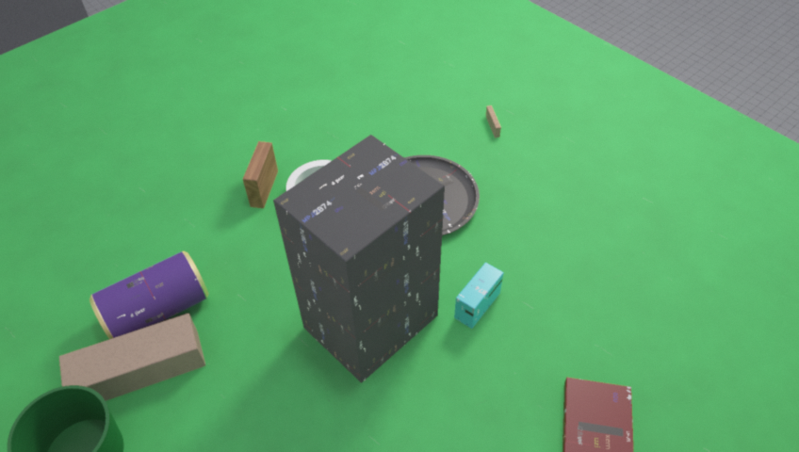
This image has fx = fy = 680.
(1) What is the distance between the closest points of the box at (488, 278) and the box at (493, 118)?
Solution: 26.9 centimetres
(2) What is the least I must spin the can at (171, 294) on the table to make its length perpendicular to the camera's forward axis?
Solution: 34°
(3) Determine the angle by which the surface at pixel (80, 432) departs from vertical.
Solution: 90°
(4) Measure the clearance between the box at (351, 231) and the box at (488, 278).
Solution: 2.0 centimetres
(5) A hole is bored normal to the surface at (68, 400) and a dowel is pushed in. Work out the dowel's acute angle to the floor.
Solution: 6°
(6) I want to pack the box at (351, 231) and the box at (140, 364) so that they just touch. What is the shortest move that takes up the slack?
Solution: 12.1 centimetres
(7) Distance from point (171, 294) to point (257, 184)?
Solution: 19.4 centimetres
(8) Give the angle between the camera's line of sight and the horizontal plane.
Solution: 51°
